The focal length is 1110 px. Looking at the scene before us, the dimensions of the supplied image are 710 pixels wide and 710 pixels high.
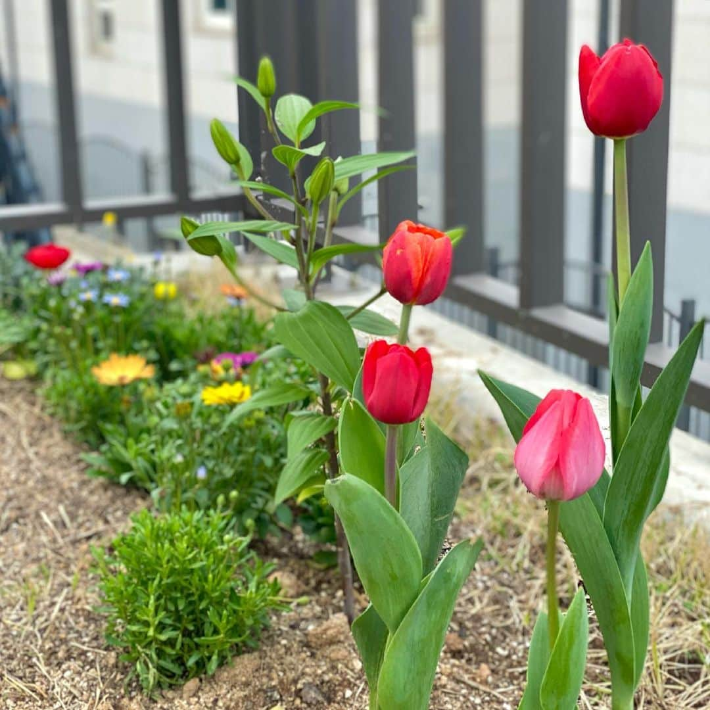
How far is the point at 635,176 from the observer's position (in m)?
1.90

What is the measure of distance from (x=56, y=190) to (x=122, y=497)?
10.5 m

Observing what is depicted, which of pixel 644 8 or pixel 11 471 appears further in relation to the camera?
pixel 11 471

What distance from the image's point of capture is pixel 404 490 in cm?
117

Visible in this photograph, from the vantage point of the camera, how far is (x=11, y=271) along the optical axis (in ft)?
10.4

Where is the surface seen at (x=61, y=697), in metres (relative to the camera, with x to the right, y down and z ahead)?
(-0.40, 0.47, 1.52)

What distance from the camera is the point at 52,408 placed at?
2566 mm

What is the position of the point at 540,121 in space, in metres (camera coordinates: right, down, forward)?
(0.40, -0.51, 2.41)

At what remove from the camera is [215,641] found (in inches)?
60.0

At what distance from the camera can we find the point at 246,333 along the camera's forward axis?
2.64 metres

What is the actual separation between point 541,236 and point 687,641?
3.51 ft

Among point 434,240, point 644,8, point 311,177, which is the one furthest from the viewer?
point 644,8

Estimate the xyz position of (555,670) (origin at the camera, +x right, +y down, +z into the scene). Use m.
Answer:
(0.19, 0.30, 1.05)

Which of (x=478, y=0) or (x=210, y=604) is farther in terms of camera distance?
(x=478, y=0)

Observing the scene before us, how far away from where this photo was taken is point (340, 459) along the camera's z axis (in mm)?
1140

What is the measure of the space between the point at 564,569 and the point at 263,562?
1.70 feet

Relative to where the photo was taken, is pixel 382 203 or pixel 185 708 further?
pixel 382 203

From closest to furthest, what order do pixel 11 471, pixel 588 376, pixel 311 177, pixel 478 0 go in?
pixel 311 177
pixel 11 471
pixel 478 0
pixel 588 376

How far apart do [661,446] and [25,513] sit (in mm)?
1396

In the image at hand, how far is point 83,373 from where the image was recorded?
2.54 m

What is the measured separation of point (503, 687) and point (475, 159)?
59.7 inches

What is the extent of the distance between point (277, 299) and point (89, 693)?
181 cm

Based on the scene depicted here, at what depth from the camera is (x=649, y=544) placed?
1917mm
